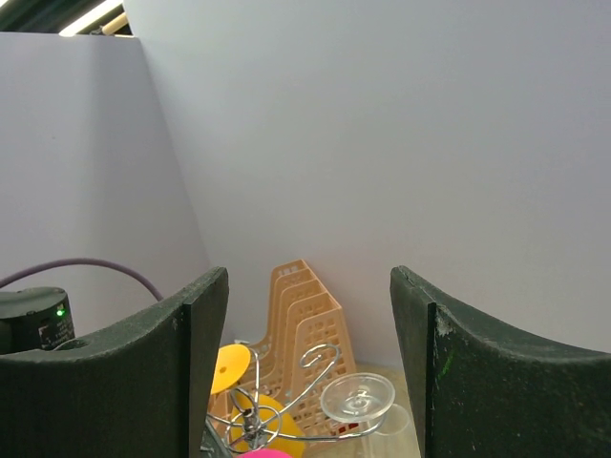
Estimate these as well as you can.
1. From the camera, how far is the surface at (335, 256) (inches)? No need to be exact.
Approximately 36 inches.
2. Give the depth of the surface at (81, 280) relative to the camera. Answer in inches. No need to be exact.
Approximately 33 inches.
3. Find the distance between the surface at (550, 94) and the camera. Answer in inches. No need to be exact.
Approximately 23 inches.
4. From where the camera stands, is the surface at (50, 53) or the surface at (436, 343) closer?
The surface at (436, 343).
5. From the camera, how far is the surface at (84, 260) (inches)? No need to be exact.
Approximately 33 inches.
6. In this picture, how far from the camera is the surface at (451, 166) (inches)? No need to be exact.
Approximately 27 inches.
